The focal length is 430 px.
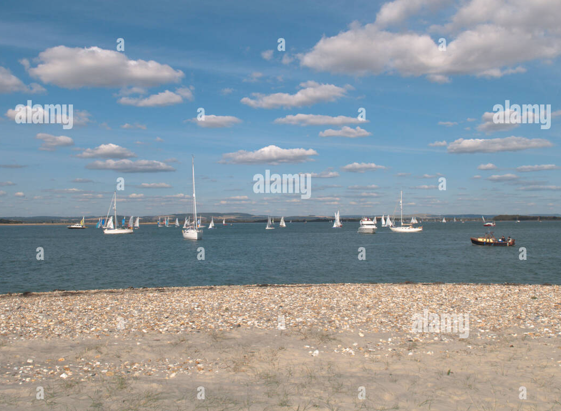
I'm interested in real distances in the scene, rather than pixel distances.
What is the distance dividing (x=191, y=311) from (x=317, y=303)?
6444mm

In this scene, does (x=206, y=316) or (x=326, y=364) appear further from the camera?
(x=206, y=316)

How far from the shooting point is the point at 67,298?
25.6 metres

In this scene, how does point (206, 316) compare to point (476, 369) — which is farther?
point (206, 316)

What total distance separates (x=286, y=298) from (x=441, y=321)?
878 centimetres

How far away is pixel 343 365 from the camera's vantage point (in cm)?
1249

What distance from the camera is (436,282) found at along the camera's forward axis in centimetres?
3601

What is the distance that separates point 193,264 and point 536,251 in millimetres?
57310

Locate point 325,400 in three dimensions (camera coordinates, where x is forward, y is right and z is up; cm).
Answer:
(981, 105, -450)

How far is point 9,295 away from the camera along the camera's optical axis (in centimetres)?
2813

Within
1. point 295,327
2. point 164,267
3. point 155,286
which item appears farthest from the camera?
point 164,267

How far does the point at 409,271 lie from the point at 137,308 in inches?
1318

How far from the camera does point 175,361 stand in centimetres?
1280

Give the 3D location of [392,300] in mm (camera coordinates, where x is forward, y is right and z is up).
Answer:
(22549, 5945, -5067)

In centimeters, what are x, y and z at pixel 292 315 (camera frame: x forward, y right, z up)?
(1910, 54, -494)

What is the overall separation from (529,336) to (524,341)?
2.74 ft

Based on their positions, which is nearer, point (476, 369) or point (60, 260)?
point (476, 369)

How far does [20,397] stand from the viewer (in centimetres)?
992

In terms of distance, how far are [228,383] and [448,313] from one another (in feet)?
40.3

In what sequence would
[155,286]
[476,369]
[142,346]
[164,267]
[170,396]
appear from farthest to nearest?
[164,267] > [155,286] > [142,346] > [476,369] > [170,396]

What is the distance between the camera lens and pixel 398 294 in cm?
2490

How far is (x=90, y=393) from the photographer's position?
10.3 m

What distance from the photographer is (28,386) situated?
10726 millimetres
